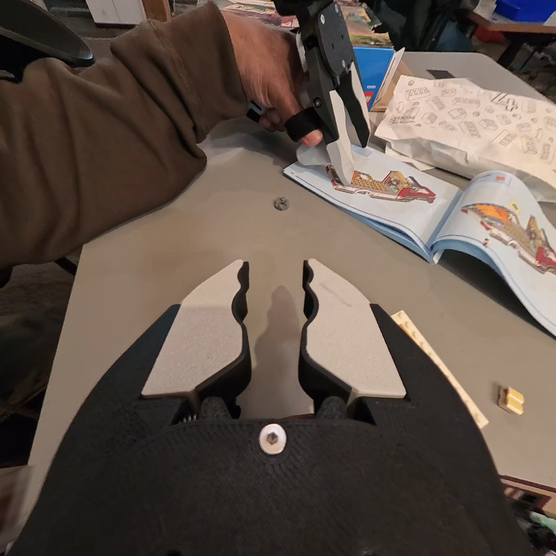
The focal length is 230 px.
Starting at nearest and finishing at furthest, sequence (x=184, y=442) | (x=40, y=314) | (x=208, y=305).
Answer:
1. (x=184, y=442)
2. (x=208, y=305)
3. (x=40, y=314)

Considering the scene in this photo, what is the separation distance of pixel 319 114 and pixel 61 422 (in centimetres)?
31.3

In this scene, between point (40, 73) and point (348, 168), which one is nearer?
point (40, 73)

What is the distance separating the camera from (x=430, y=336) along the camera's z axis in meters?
0.20

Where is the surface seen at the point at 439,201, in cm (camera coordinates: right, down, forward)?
(18.6, -8.8, 26.9)

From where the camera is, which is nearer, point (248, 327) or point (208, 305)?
point (208, 305)

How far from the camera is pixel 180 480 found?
4.4cm

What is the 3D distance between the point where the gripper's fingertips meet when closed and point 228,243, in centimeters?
10.1

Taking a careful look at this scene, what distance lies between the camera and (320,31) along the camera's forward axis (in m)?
0.19

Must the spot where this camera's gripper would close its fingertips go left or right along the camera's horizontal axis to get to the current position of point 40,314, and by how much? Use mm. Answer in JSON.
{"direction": "left", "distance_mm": 353}

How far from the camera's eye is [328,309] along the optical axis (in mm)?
90

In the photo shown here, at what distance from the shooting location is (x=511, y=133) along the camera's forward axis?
275 mm

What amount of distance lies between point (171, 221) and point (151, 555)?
0.792 feet

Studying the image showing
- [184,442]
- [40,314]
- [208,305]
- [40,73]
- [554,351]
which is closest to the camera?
[184,442]

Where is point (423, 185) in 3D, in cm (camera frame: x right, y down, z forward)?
(17.9, -11.3, 28.6)

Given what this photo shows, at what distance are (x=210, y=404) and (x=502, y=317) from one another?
26.9cm

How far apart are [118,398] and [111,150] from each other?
8.65 inches

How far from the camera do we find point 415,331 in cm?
16.7

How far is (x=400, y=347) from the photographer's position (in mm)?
75

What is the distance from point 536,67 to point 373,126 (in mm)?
4658

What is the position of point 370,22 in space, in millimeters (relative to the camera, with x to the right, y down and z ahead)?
(133, -366, 335)

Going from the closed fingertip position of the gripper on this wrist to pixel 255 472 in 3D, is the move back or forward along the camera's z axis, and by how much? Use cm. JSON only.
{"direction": "back", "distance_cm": 9.9}

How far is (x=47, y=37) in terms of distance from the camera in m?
0.21

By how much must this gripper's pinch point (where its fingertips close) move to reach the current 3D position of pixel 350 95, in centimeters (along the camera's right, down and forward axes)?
(8.2, -19.6, 11.8)

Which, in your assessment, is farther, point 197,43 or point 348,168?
point 348,168

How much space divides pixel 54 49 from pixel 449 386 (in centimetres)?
35.7

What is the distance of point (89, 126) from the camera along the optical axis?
187mm
